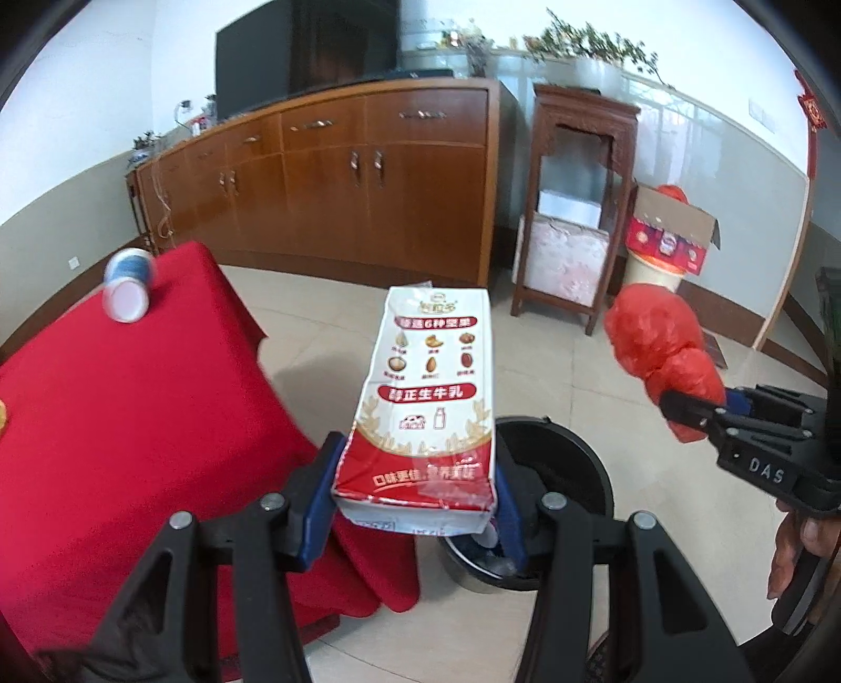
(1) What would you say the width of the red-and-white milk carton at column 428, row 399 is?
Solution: roughly 4.8 cm
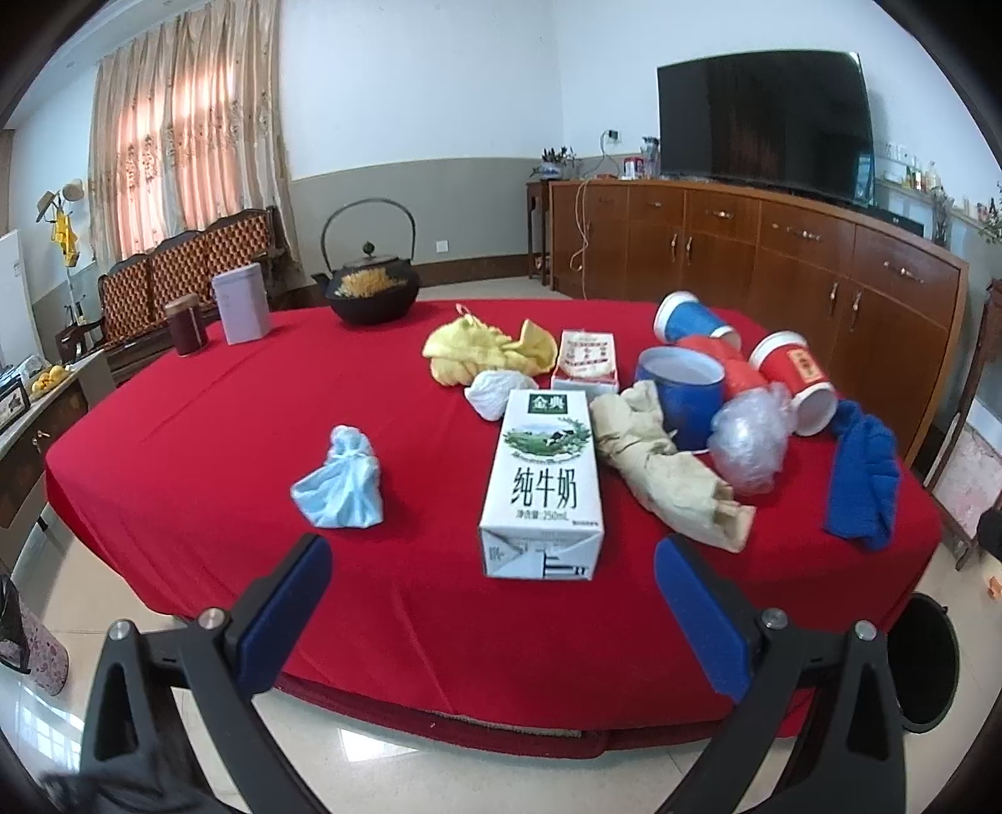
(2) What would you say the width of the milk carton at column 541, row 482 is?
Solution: roughly 5.3 cm
